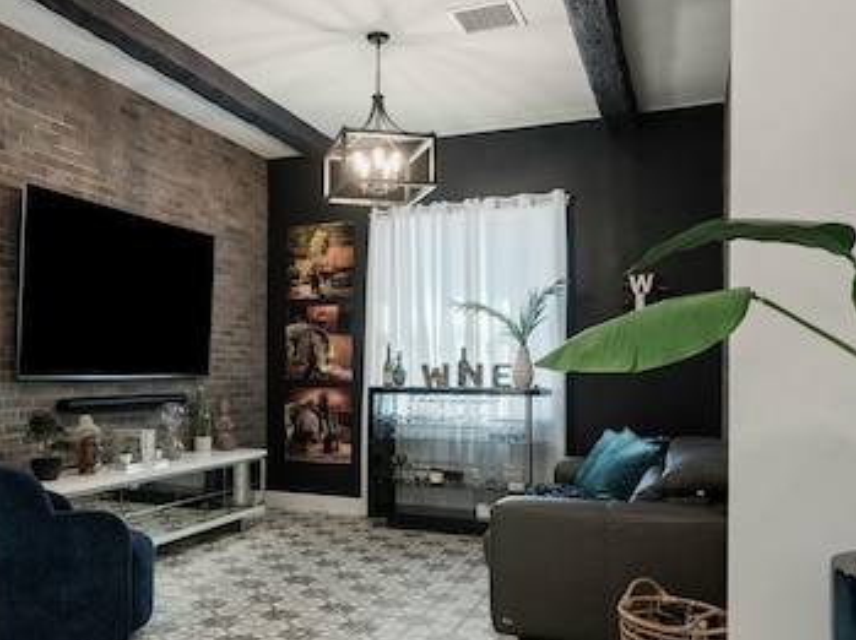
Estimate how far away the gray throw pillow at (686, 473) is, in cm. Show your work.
Edges: (637, 486), (728, 483)
Real size ≈ 38.0 cm
Size in the image = sqrt((728 - 637)^2 + (486 - 483)^2) = 91 px
Focal length ≈ 770 px
Distance from the camera = focal length * real size / size in the image = 770 * 38.0 / 91 = 321.5 cm
